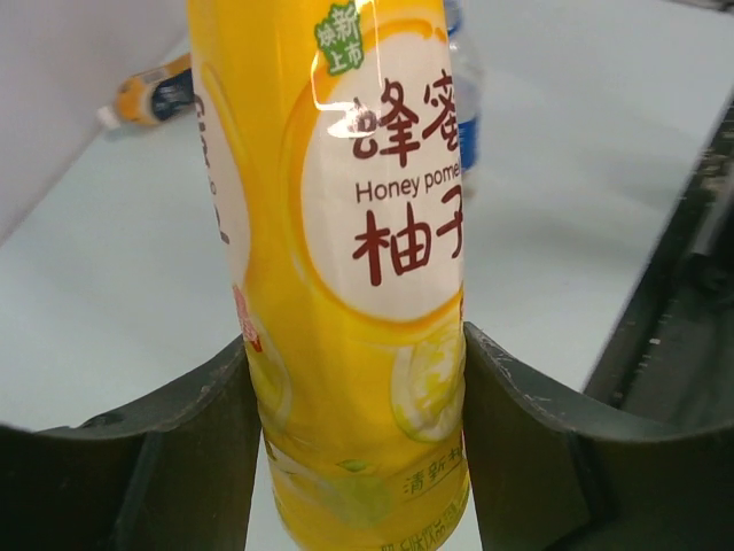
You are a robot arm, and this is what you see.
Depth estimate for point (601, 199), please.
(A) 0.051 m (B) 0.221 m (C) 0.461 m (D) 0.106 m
(C)
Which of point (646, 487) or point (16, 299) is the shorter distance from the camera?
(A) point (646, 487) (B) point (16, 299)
(A)
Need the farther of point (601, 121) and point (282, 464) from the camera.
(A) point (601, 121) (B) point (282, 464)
(A)
